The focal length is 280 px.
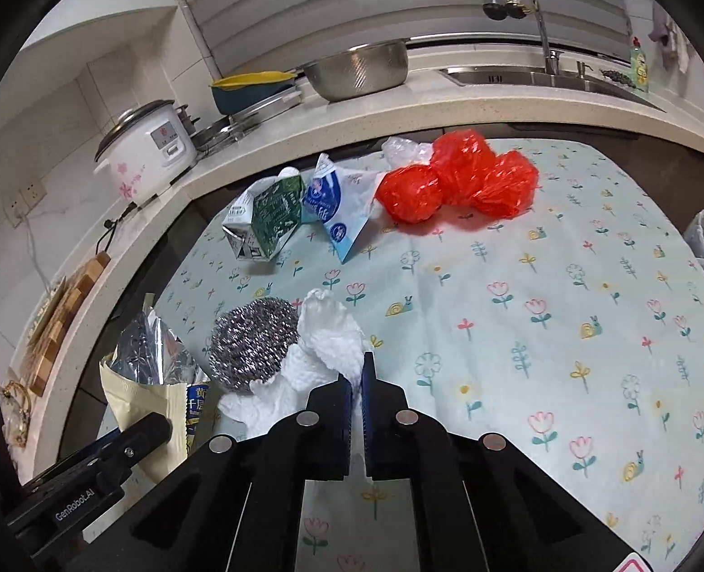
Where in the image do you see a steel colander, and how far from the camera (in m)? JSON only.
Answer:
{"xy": [360, 67], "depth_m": 0.443}

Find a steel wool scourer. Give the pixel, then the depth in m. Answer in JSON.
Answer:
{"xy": [252, 338], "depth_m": 0.179}

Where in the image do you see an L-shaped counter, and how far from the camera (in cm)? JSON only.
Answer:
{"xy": [356, 121], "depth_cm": 36.8}

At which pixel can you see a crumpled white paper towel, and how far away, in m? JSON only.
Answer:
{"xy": [324, 343], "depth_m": 0.134}

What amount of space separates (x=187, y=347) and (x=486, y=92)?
1.748 feet

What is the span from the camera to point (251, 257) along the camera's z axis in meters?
0.262

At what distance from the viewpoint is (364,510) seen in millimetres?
112

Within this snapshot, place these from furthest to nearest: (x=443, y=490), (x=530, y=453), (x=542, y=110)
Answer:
(x=542, y=110) > (x=530, y=453) > (x=443, y=490)

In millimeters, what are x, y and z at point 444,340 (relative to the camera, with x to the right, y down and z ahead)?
(58, 34, 167)

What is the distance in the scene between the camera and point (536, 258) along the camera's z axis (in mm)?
181

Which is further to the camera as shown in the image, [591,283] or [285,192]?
[285,192]

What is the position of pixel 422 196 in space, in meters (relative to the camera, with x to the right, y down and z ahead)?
(0.057, -0.073, 0.216)

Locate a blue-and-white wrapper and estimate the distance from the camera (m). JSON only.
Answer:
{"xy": [337, 207], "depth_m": 0.249}

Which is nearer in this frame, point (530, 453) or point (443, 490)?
point (443, 490)

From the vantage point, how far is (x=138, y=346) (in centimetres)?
15.4

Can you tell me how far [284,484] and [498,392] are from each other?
127mm

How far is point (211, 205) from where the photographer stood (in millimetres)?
522

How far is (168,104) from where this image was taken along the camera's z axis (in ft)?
1.552

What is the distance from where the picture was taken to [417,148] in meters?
0.278

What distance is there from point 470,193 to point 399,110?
9.26 inches

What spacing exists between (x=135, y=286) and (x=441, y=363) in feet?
1.525

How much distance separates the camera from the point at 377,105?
38.5cm

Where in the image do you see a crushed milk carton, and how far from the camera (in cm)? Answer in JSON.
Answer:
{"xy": [265, 216], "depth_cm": 27.2}
